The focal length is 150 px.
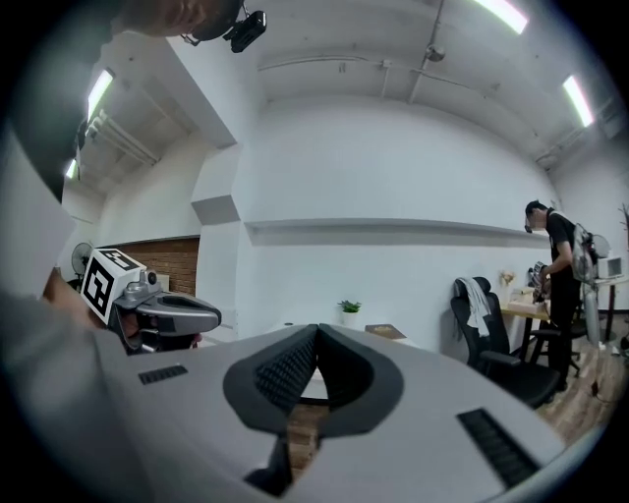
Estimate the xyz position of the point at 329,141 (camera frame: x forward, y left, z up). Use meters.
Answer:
(1.105, -0.110, 0.939)

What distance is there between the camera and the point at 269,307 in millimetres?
1080

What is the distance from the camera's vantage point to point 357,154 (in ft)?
3.469

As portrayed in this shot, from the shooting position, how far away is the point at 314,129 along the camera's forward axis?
115.2cm

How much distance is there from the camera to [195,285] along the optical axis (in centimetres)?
120.0

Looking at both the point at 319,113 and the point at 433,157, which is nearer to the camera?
the point at 433,157

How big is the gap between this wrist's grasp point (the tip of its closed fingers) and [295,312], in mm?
1045

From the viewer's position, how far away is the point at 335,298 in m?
1.046

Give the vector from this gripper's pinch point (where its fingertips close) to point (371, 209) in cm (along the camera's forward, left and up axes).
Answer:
(86.2, -37.9, 33.9)

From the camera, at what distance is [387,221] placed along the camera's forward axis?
1.004 m

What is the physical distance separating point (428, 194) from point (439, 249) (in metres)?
0.452

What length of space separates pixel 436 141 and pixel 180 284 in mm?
3004

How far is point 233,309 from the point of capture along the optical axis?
2.927 feet

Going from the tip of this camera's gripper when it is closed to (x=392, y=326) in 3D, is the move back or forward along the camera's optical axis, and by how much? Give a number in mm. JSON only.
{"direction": "forward", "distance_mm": 637}

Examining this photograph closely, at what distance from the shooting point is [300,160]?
109.5 cm

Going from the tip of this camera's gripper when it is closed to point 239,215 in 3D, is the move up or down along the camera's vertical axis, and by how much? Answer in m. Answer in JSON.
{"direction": "up", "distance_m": 0.315}

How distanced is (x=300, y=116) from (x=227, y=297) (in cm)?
178.9

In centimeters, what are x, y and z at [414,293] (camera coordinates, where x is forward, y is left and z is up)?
(98.3, -73.5, -31.8)

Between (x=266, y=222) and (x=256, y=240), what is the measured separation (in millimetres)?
219

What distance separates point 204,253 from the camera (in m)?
1.019

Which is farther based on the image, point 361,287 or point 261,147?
point 261,147

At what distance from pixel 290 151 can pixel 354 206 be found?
2.437ft

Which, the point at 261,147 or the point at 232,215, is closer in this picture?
the point at 232,215

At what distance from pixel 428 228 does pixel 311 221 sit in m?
0.970

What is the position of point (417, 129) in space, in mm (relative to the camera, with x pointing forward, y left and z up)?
(1073, -1013, 1235)
